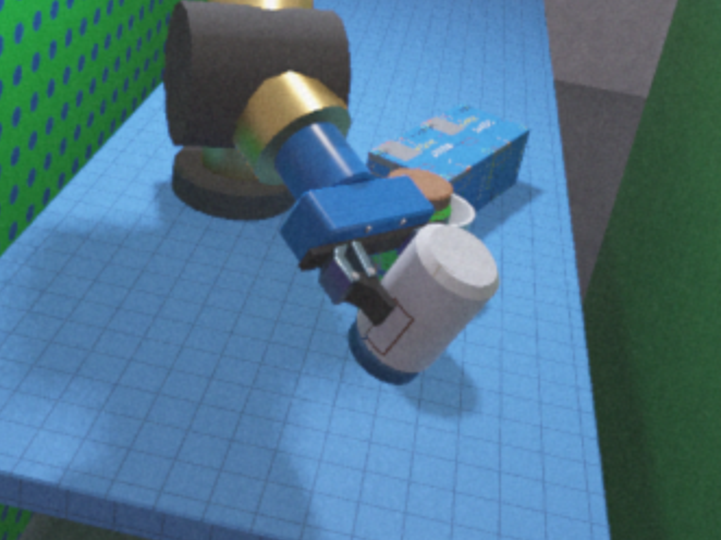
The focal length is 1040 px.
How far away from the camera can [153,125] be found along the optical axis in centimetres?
123.8

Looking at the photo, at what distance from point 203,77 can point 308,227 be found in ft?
0.415

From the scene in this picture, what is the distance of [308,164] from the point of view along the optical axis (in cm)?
69.1

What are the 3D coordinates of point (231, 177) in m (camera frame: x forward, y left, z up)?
(1.070, 0.133, 0.096)

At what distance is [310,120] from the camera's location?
70.1 centimetres

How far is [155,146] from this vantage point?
3.893 ft

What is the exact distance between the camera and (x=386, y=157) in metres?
1.087

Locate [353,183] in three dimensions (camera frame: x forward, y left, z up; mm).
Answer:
(689, 5, 57)

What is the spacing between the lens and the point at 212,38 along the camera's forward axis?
687 mm

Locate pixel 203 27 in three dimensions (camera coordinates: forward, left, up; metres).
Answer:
(0.690, 0.106, 0.164)

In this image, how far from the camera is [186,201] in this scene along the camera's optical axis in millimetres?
1071

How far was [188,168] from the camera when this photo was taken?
1074 mm

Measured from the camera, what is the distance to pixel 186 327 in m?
0.892
